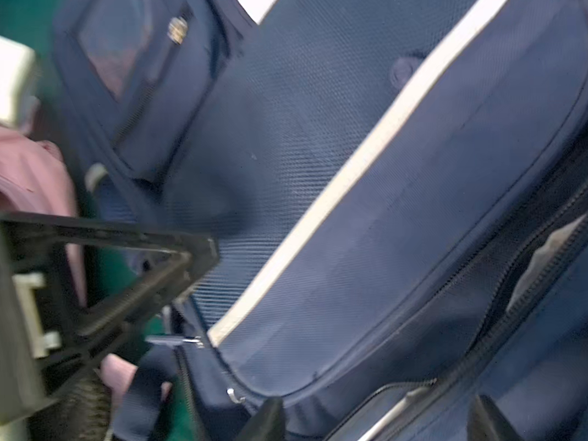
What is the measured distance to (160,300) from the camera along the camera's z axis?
0.173 m

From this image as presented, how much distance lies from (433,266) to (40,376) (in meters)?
0.140

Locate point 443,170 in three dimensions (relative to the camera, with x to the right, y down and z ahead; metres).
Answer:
(0.060, -0.019, 0.138)

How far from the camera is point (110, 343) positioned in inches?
6.26

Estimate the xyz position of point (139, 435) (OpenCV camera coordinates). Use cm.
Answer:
(-9.7, 13.2, 27.0)

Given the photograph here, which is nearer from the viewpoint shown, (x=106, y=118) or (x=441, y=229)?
(x=441, y=229)

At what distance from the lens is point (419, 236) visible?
142 millimetres

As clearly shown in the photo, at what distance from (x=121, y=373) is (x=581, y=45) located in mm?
331

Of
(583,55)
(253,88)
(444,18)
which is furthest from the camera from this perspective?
(253,88)

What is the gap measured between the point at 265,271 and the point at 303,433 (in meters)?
0.075

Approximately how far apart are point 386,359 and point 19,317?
13.5cm

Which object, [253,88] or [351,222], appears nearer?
[351,222]

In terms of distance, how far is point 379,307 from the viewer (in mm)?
153

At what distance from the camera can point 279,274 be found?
0.600ft

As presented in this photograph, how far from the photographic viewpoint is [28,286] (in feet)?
0.476

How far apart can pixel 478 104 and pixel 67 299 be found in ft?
0.546

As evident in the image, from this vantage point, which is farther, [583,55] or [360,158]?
[360,158]

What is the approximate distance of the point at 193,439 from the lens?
0.907 ft

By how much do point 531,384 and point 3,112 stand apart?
216 mm

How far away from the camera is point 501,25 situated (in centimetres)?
12.7

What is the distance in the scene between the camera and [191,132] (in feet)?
0.786

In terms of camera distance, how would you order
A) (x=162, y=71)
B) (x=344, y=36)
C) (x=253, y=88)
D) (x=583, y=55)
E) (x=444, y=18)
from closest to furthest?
(x=583, y=55) < (x=444, y=18) < (x=344, y=36) < (x=253, y=88) < (x=162, y=71)

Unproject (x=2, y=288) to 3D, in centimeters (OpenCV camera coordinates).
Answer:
(-9.2, 2.1, 14.2)
